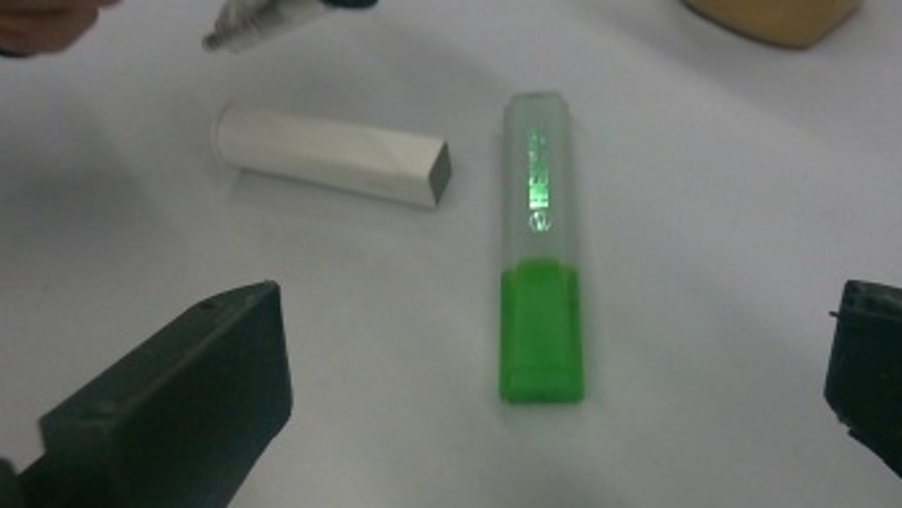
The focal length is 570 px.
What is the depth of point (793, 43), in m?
0.232
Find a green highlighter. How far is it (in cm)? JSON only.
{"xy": [541, 339], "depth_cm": 16.3}
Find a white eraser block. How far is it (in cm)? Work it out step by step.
Pixel: (381, 163)
Opposite edges: (213, 135), (448, 175)
Size in the image = √((448 − 213)² + (175 − 135)²) = 238 px
Physical size ≈ 9.0 cm
Depth = focal length × physical size / size in the image = 570 × 9.0 / 238 = 21.6 cm
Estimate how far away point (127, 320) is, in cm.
19.9
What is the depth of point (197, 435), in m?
0.069
